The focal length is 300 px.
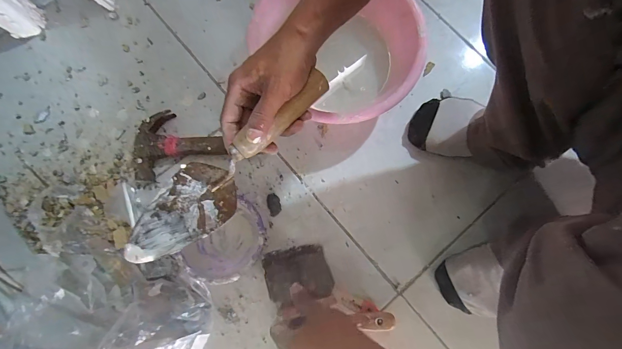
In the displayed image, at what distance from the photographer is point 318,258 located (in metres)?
0.481

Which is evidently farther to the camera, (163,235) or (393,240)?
(393,240)

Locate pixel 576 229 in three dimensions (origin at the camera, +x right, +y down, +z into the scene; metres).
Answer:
(0.157, 0.032, 0.180)

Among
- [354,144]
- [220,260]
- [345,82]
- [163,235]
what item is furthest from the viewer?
[354,144]

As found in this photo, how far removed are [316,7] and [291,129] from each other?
4.92 inches

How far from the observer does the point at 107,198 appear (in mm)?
495

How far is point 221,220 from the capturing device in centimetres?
34.2

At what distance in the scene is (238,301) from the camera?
47.9 centimetres

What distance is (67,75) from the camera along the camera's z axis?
54.0cm

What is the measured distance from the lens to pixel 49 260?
405mm

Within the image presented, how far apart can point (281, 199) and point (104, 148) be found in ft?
1.038

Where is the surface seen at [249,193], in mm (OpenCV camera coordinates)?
(-104, 31, 511)

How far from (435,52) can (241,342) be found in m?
0.596

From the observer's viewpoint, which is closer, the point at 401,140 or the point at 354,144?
the point at 401,140

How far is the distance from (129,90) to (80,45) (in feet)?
0.432

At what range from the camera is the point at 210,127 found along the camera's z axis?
534 mm

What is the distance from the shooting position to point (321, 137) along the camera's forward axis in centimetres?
53.0

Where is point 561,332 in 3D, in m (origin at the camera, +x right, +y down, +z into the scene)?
(0.115, 0.072, 0.139)

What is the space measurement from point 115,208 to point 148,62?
0.267 meters

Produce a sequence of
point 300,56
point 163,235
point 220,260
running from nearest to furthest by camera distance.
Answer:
point 300,56 → point 163,235 → point 220,260

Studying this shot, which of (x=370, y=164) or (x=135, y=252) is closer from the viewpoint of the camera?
(x=135, y=252)

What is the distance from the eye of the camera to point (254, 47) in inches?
20.45

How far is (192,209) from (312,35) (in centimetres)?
22.9
